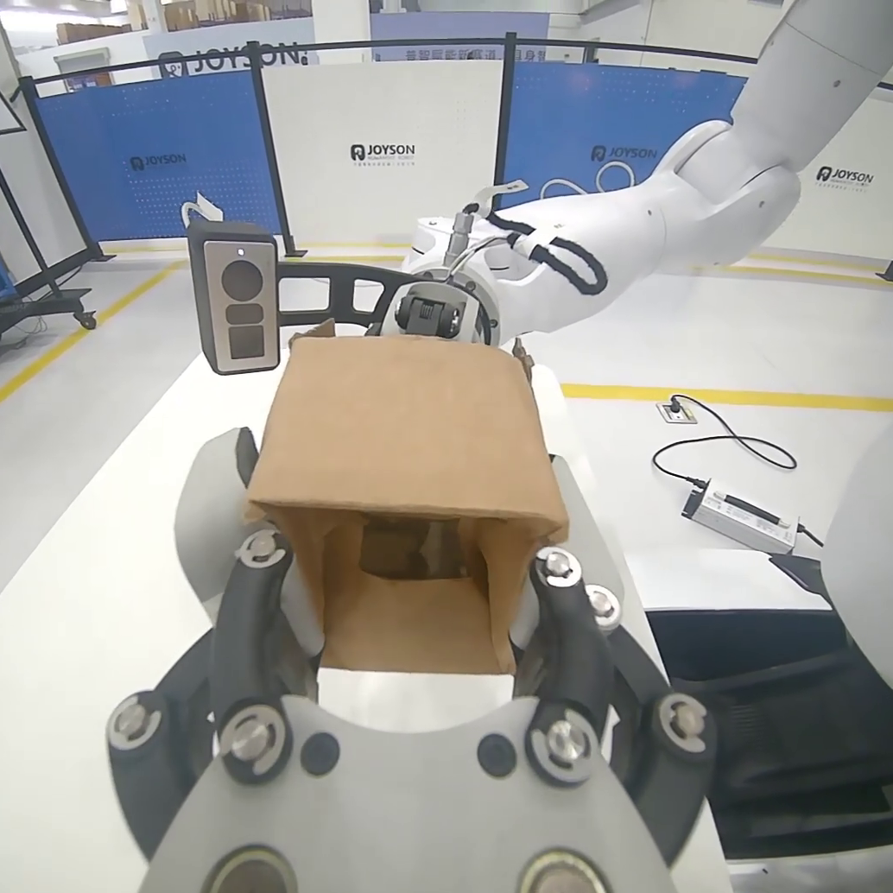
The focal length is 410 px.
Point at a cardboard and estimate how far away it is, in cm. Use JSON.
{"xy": [406, 476], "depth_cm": 9.8}
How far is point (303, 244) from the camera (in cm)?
295.8
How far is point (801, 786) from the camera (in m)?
0.487
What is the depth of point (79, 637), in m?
0.337
